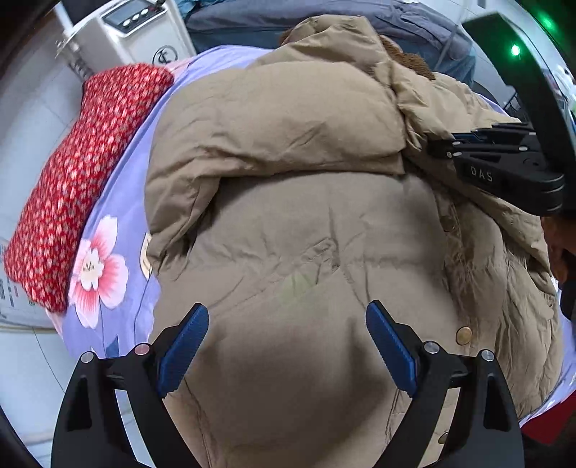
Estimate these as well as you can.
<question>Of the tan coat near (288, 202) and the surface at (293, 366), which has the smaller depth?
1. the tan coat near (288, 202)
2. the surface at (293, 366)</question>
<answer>2. the surface at (293, 366)</answer>
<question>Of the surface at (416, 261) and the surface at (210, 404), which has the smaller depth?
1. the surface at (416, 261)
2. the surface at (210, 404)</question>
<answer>2. the surface at (210, 404)</answer>
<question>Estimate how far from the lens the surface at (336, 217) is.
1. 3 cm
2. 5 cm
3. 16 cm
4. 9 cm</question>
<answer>3. 16 cm</answer>
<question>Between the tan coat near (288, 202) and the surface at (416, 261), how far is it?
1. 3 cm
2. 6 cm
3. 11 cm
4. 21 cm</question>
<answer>3. 11 cm</answer>
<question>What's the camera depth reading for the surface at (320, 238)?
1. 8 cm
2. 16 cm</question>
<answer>2. 16 cm</answer>
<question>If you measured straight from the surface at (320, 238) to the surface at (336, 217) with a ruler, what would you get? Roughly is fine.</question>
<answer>2 cm</answer>
